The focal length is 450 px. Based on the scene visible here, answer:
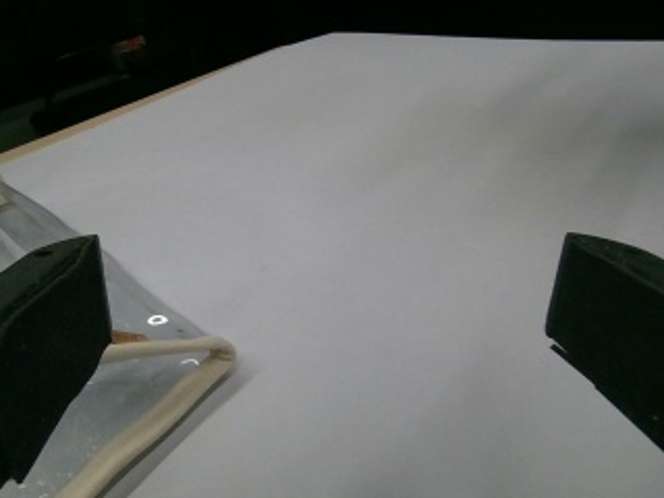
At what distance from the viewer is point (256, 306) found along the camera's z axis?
0.647ft

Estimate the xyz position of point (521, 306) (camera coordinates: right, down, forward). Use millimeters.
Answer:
(77, 23, 190)

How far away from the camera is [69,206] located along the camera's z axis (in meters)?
0.28

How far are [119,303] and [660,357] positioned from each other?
197mm

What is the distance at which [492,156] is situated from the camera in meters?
0.30

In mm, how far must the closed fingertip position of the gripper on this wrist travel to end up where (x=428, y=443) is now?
68

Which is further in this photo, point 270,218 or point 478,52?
point 478,52

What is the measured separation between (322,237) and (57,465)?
0.15 meters

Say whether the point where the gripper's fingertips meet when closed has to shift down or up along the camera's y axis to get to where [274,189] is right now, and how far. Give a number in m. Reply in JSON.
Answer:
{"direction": "up", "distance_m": 0.044}

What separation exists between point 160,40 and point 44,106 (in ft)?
1.31

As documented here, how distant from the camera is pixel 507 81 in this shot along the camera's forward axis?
43.5 centimetres

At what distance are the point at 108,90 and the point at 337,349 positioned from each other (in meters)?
1.31

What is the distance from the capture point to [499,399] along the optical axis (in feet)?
0.51

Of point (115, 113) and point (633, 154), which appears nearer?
point (633, 154)

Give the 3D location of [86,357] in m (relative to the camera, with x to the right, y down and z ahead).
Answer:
(-0.044, 0.019, 0.076)

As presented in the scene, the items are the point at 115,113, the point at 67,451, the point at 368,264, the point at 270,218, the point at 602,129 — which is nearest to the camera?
the point at 67,451

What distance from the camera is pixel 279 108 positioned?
413 millimetres

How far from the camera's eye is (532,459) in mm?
137

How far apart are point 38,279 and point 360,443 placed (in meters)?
0.11

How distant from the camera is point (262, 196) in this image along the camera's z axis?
10.99 inches

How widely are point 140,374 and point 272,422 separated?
57 mm

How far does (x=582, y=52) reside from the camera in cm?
49.8

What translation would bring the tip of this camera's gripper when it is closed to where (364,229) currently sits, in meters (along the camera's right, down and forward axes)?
(0.015, -0.017, 0.129)

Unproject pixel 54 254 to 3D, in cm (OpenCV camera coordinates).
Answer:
(-4.9, 0.1, 7.5)

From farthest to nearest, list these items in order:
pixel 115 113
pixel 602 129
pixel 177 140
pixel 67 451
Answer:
pixel 115 113 → pixel 177 140 → pixel 602 129 → pixel 67 451

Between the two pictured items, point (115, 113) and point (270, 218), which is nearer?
point (270, 218)

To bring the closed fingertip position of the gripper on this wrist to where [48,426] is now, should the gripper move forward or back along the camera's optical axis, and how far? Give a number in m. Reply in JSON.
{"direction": "back", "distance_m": 0.047}
